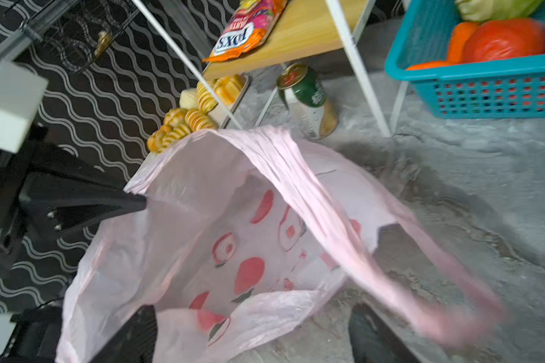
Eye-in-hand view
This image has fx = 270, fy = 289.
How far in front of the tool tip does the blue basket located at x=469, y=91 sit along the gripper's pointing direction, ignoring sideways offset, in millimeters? 236 mm.
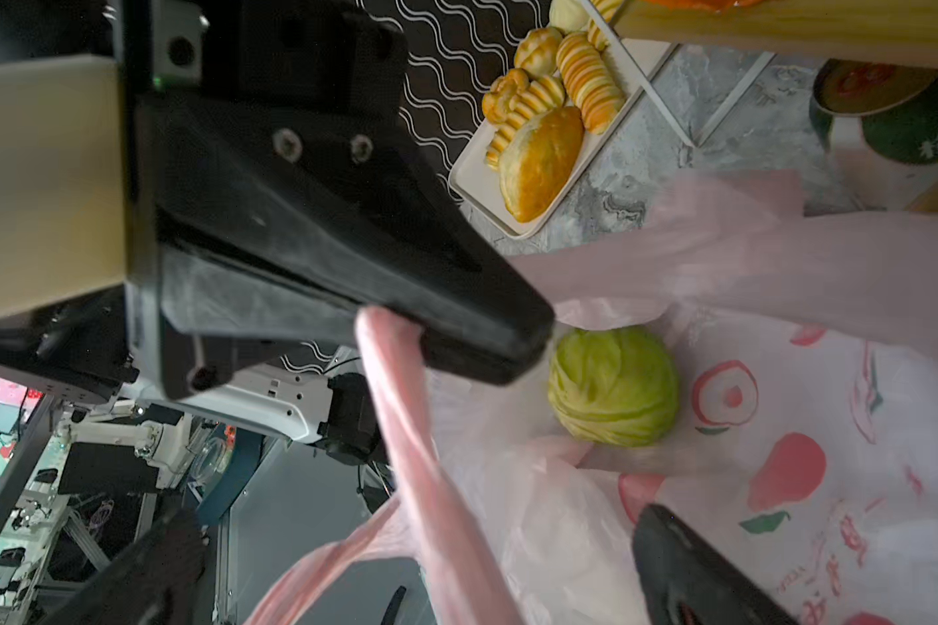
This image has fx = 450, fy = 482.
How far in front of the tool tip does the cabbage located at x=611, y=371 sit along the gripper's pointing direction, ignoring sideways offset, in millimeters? 207 mm.
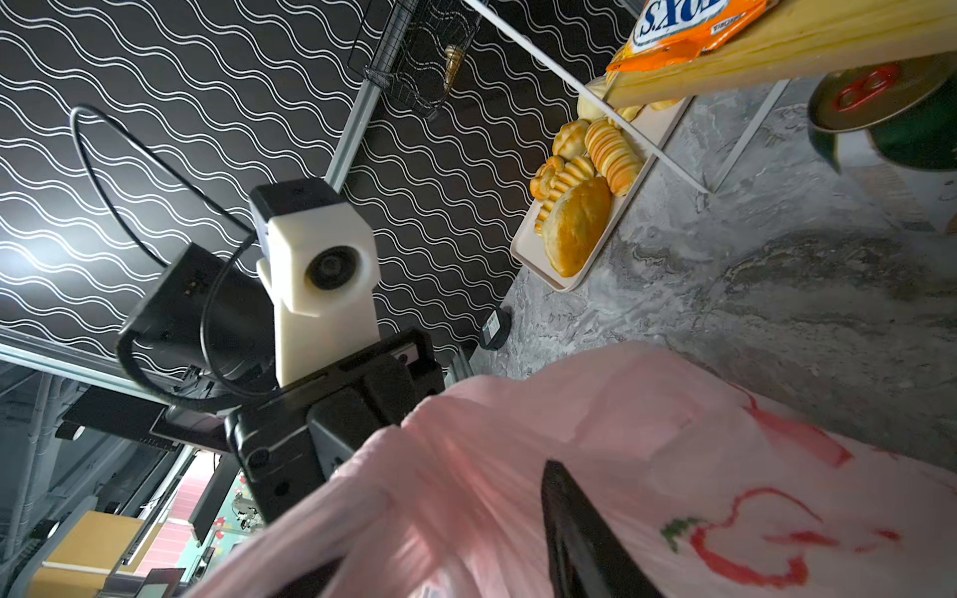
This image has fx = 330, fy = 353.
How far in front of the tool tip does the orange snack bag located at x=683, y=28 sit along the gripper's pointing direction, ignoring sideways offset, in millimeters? 214 mm.
